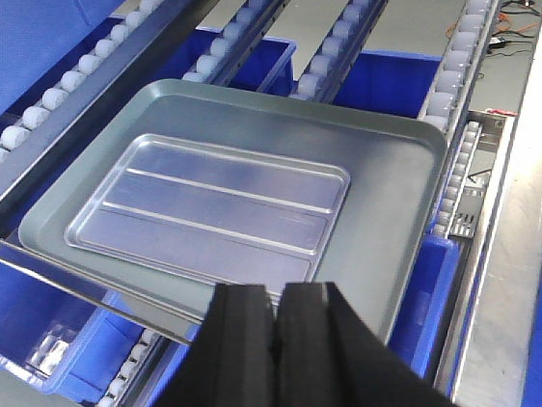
(1) For this image, determine the depth of pixel x=288, y=225.
Solution: 419 millimetres.
(2) For this image, determine the depth of pixel x=13, y=316.
Solution: 929 millimetres.
(3) For this image, determine the depth of pixel x=370, y=77.
Solution: 1206 millimetres.
(4) For this image, determine the depth of pixel x=79, y=12.
Solution: 677 millimetres.
(5) For this image, determine the depth of pixel x=158, y=122.
Solution: 531 millimetres.
